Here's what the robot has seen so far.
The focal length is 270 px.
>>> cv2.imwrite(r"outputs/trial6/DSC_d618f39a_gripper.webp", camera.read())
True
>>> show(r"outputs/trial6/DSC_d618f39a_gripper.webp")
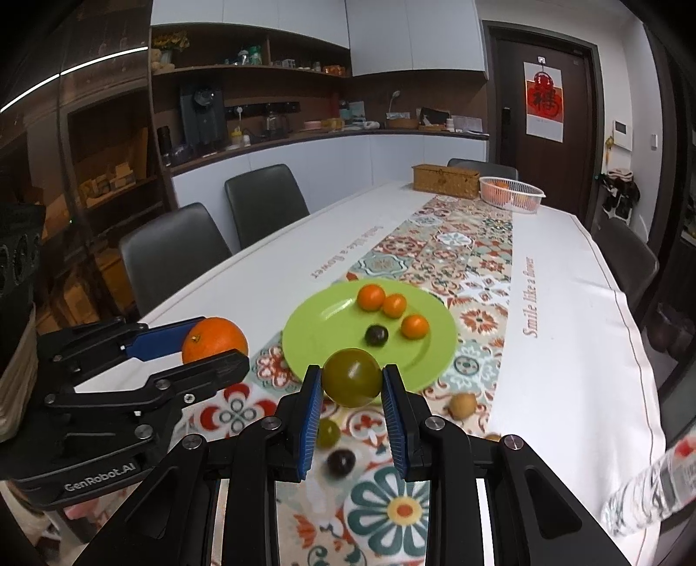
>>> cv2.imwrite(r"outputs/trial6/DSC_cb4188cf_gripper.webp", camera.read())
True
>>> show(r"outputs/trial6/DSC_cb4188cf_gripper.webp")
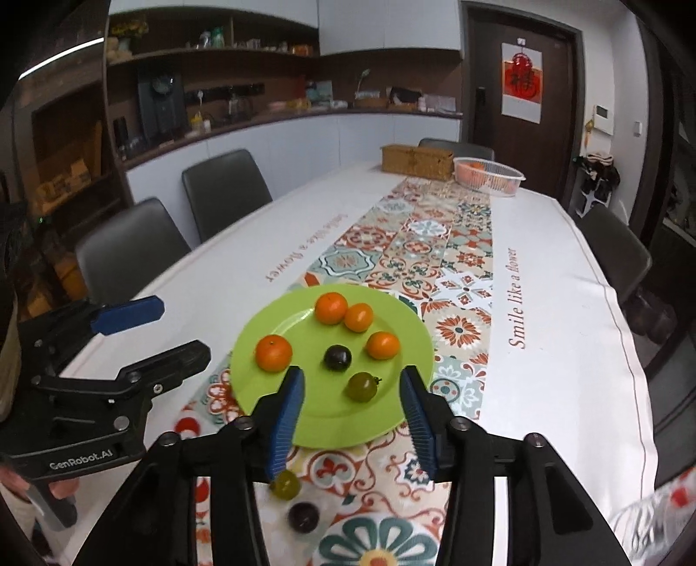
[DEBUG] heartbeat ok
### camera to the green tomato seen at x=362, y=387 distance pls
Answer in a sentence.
Relative to the camera, the green tomato seen at x=362, y=387 sits at a depth of 236 millimetres.

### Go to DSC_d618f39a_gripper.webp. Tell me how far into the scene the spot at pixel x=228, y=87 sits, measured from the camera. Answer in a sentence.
From the look of it, the spot at pixel x=228, y=87 is 1104 millimetres from the camera.

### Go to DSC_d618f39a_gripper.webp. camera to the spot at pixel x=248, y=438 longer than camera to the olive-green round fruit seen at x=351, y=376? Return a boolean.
False

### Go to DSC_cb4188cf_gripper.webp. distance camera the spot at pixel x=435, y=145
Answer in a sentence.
The spot at pixel x=435, y=145 has a depth from the camera of 1022 millimetres.

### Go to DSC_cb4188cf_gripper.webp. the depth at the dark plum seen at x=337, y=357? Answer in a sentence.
From the lens, the dark plum seen at x=337, y=357 is about 265 millimetres away.

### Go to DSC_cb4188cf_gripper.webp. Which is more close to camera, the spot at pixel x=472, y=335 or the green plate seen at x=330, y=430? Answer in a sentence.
Measured from the camera, the closer of the spot at pixel x=472, y=335 and the green plate seen at x=330, y=430 is the green plate seen at x=330, y=430.

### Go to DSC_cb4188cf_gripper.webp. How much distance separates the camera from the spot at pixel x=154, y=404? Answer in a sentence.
The camera depth at the spot at pixel x=154, y=404 is 240 millimetres.

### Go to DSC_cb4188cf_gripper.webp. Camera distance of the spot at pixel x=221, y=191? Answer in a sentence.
The camera is separated from the spot at pixel x=221, y=191 by 936 millimetres.

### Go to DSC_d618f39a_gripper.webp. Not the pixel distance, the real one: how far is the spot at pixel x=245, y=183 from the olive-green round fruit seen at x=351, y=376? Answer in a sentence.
The estimated distance from the olive-green round fruit seen at x=351, y=376 to the spot at pixel x=245, y=183 is 1147 millimetres.

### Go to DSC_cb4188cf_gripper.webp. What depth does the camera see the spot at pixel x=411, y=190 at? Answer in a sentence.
Seen from the camera, the spot at pixel x=411, y=190 lies at a depth of 743 millimetres.

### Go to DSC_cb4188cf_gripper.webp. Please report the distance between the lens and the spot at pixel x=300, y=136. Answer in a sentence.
Relative to the camera, the spot at pixel x=300, y=136 sits at a depth of 1381 millimetres.

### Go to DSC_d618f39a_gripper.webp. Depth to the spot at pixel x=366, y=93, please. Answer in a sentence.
The picture puts the spot at pixel x=366, y=93 at a depth of 1829 millimetres.

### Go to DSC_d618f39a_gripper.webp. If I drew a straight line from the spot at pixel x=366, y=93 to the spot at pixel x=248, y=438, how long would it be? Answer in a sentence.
As the crow flies, the spot at pixel x=366, y=93 to the spot at pixel x=248, y=438 is 2548 millimetres.

